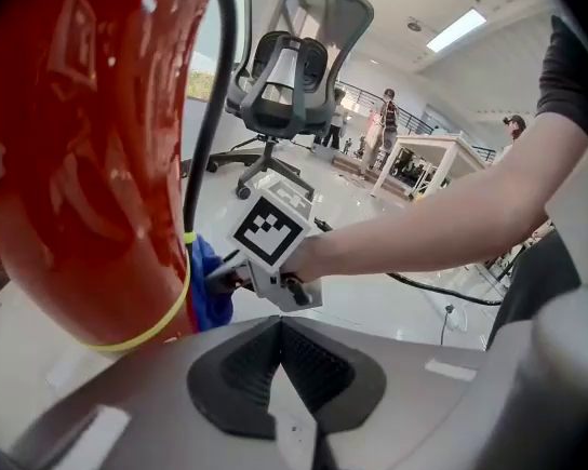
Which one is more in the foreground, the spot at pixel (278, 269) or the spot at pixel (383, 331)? The spot at pixel (278, 269)
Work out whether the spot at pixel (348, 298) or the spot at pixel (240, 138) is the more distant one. The spot at pixel (240, 138)
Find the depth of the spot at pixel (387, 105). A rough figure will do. About 216 centimetres
